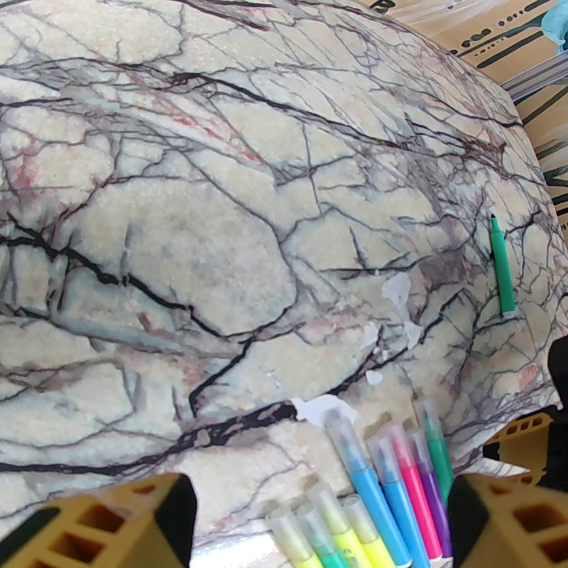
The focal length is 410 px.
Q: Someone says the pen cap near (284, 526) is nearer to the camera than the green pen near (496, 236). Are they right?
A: Yes.
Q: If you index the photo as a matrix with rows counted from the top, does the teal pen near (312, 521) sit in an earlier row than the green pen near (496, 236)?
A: No.
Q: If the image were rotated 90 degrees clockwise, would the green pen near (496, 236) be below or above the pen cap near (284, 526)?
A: Below.
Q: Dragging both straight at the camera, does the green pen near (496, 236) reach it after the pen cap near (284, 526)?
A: Yes.
